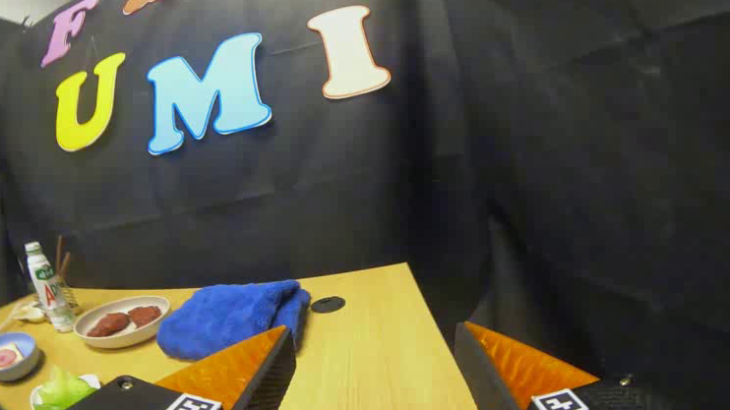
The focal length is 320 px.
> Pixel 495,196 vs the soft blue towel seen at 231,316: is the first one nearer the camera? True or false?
False
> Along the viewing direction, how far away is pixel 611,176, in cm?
36.8 centimeters
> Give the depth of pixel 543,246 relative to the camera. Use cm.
54.9 centimeters
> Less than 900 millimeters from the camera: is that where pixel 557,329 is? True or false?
True
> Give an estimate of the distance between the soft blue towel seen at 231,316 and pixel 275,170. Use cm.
43.4 centimeters
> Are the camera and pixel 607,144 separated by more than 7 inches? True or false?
True
